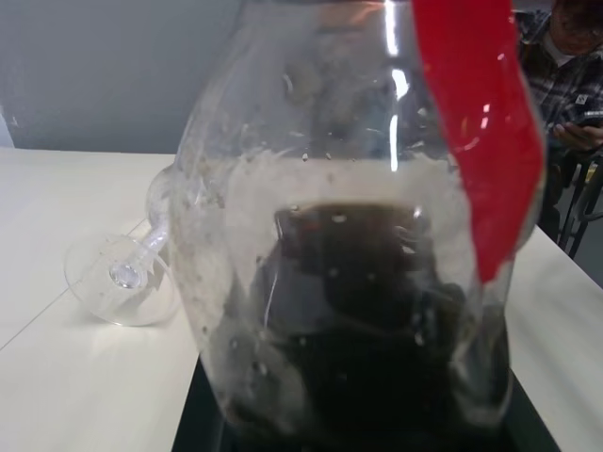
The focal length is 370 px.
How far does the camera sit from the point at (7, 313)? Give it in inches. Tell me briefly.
From the viewpoint of this photo, the point at (7, 313) is 10.3 in away.

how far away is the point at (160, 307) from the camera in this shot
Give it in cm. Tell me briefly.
The distance from the camera to the point at (160, 307) is 26.1 cm.

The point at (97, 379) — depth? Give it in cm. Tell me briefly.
Seen from the camera, the point at (97, 379) lies at a depth of 21.1 cm.

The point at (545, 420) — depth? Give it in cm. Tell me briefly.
The point at (545, 420) sits 18.6 cm from the camera.

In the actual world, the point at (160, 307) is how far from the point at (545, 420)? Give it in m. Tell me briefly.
The straight-line distance between the point at (160, 307) and the point at (545, 420) is 0.241 m.

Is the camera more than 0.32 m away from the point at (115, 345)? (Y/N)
N

